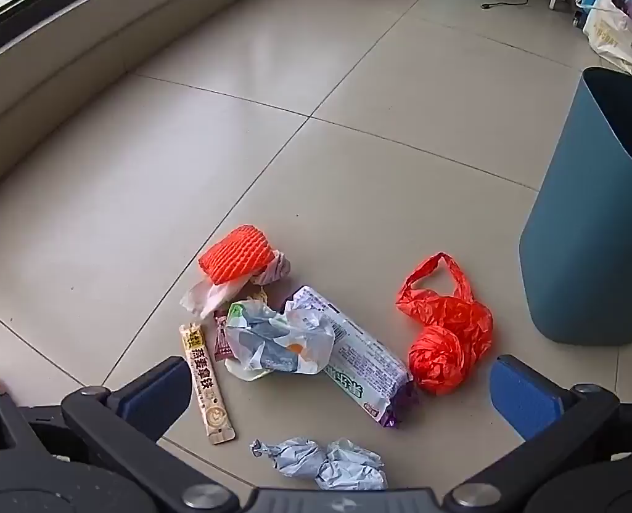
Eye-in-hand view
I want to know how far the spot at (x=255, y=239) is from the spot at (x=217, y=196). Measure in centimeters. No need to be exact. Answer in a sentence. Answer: A string stretched from the spot at (x=255, y=239) to the spot at (x=217, y=196) would measure 15 cm.
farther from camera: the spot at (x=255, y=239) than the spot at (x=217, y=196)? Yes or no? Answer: No.
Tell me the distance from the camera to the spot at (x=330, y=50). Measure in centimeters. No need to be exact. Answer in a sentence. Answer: The z-distance from the camera to the spot at (x=330, y=50) is 97 cm.
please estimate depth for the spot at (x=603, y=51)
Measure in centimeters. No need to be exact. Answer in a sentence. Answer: Along the camera's viewing axis, the spot at (x=603, y=51) is 107 cm out.
